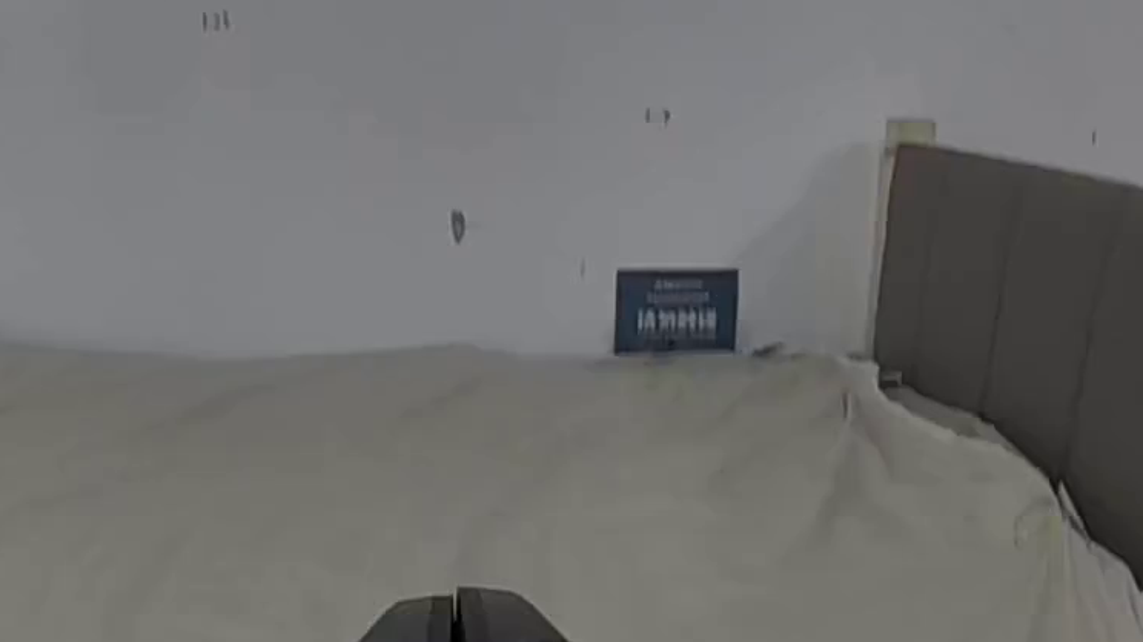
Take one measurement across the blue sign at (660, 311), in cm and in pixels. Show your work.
Physical size ≈ 17.5 cm
Edges: (616, 311), (736, 311)
Size in pixels = 736 - 616 = 120 px
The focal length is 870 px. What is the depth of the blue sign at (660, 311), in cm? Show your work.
Depth = focal length * physical size / size in pixels = 870 * 17.5 / 120 = 126.9 cm
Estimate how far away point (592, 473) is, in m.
0.789
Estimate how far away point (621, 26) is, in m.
1.144
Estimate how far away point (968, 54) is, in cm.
113.9
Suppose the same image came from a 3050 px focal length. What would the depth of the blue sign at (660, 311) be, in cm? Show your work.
Depth = focal length * physical size / size in pixels = 3050 * 17.5 / 120 = 444.8 cm
